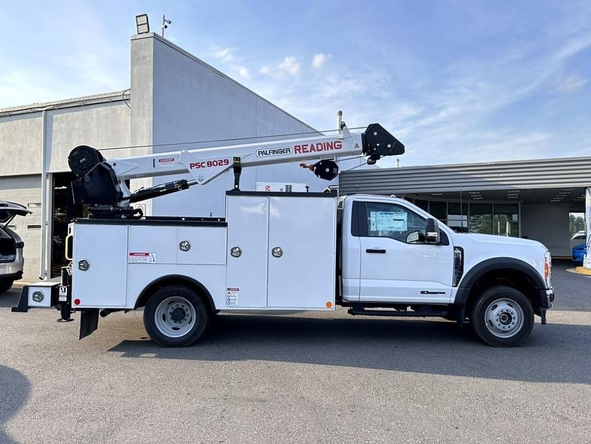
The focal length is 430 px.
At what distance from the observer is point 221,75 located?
47.5 ft

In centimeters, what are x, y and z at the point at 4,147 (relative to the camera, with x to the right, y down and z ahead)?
(-964, -246, 1438)

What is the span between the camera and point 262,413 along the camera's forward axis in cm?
412

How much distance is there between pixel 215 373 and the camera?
522 centimetres

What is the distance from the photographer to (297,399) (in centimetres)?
446

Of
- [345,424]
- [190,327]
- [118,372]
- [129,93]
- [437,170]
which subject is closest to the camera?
[345,424]

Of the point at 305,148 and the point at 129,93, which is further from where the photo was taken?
the point at 129,93

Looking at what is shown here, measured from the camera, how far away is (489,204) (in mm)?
27547

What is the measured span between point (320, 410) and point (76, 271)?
4035 mm

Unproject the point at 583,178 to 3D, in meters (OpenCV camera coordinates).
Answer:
(12.27, -1.86, 18.52)

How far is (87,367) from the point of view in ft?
17.9

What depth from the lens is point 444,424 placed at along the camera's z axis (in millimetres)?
3949

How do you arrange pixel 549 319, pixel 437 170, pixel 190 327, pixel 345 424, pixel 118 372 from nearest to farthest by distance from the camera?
pixel 345 424, pixel 118 372, pixel 190 327, pixel 549 319, pixel 437 170

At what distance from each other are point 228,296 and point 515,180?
17306 mm

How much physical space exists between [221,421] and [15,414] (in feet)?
6.36

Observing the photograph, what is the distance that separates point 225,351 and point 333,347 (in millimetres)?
1557

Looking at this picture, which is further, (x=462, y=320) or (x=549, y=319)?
(x=549, y=319)

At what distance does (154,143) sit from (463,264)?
8624 millimetres

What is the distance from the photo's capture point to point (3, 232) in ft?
35.8

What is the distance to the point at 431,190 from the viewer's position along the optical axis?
20.6 metres

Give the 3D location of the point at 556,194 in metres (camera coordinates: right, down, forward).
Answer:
(13.58, -1.45, 22.55)

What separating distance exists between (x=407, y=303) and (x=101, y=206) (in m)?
4.78

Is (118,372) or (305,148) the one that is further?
(305,148)
